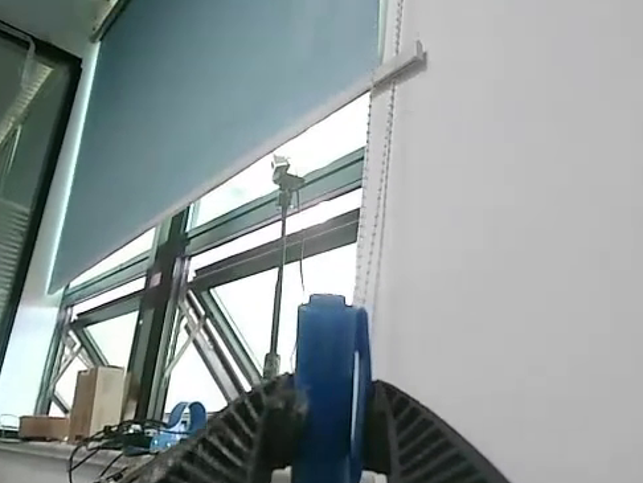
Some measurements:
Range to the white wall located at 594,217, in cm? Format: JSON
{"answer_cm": 52.9}
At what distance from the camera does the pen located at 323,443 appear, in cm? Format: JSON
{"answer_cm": 12.2}
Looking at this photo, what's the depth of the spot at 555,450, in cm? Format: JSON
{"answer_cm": 49.6}
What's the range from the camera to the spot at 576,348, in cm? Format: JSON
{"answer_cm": 50.8}
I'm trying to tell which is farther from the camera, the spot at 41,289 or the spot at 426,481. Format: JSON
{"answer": "spot at 41,289"}
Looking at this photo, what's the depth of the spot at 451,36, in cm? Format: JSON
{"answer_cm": 76.2}
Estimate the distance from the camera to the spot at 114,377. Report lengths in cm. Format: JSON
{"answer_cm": 157.0}
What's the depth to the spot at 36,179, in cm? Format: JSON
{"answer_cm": 255.8}
